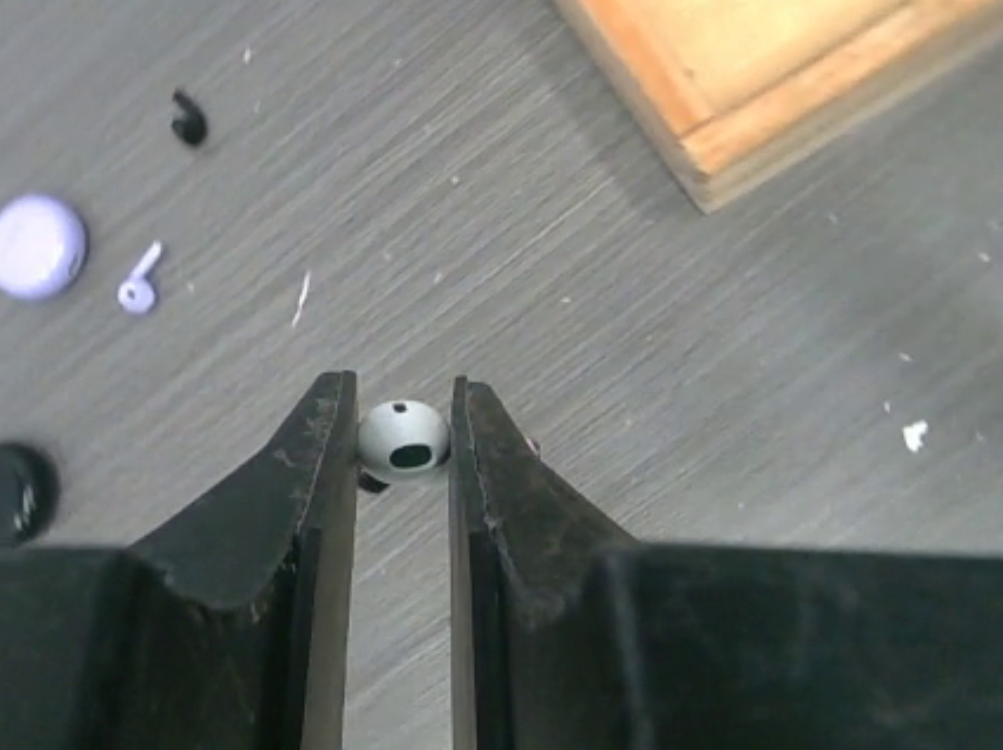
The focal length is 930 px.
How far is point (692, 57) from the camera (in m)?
0.363
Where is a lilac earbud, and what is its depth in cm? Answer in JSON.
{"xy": [142, 284], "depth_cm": 41.5}
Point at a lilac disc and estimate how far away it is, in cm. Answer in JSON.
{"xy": [36, 246], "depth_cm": 42.4}
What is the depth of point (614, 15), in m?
0.327
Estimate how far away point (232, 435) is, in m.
0.396
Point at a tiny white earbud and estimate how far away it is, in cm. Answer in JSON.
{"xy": [404, 439], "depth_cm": 14.1}
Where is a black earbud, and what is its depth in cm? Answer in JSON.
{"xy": [192, 116], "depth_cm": 43.2}
